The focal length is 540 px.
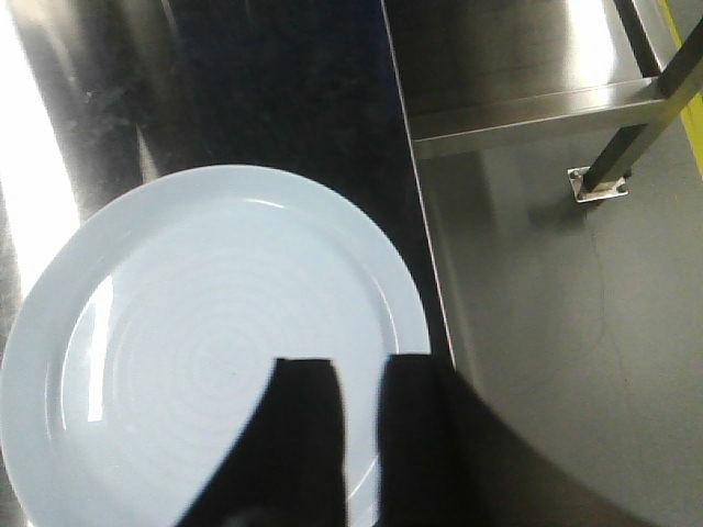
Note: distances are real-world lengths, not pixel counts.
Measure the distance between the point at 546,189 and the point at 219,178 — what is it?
0.992m

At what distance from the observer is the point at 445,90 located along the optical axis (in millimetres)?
804

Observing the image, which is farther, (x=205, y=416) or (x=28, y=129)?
(x=28, y=129)

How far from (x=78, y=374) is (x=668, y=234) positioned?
1.103 metres

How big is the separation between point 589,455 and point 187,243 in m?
0.909

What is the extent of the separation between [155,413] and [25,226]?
0.420 feet

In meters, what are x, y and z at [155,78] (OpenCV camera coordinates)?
(-0.113, -0.096, 0.315)

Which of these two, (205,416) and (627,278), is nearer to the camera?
(205,416)

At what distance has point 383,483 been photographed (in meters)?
0.088

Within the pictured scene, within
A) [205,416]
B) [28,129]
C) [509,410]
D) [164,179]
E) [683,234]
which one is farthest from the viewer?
[683,234]

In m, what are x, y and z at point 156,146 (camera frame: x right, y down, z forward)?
(-0.106, -0.054, 0.298)

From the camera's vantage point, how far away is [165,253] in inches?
10.49

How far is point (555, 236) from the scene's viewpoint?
109.6cm

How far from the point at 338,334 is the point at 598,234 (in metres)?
0.974

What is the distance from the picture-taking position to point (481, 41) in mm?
836

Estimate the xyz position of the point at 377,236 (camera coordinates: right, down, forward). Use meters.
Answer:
(0.011, -0.004, 0.242)

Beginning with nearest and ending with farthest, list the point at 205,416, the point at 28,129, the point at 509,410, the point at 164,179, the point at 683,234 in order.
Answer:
the point at 205,416 → the point at 164,179 → the point at 28,129 → the point at 509,410 → the point at 683,234

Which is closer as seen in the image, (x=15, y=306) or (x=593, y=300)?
(x=15, y=306)

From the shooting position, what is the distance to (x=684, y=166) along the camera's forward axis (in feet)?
3.668

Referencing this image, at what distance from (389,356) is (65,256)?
0.511 feet

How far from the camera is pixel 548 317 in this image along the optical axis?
1038 millimetres

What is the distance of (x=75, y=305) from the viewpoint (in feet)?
0.839

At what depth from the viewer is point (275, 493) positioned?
71 mm
